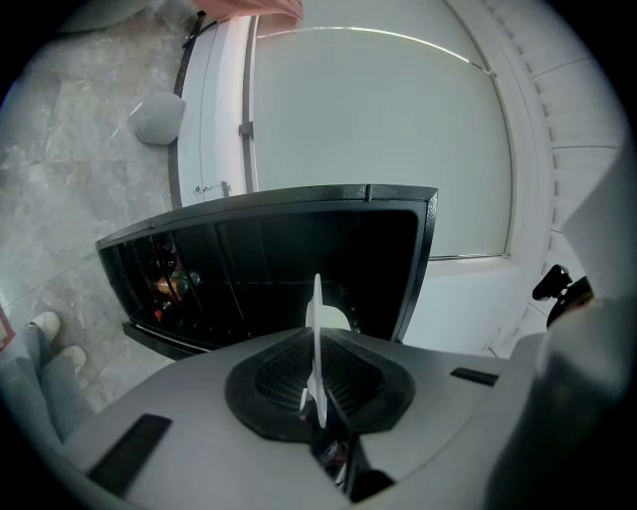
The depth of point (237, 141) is 69 centimeters.
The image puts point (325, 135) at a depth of 69 centimeters.
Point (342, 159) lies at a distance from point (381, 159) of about 21 centimeters.
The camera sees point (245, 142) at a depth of 73 centimeters.
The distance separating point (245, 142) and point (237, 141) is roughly 6 centimeters.
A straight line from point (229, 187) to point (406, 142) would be 100 centimeters long.
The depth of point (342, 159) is 73 centimeters.
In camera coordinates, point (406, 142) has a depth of 66 centimeters.
